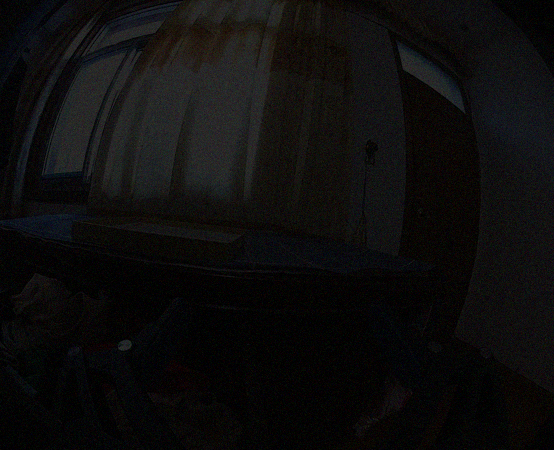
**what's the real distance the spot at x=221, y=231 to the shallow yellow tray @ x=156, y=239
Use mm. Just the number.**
271

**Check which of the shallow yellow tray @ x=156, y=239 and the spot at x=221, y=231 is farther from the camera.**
spot at x=221, y=231

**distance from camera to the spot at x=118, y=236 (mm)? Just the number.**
230

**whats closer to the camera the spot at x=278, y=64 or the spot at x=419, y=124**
spot at x=278, y=64

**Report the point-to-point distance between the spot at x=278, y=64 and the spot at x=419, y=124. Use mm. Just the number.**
886

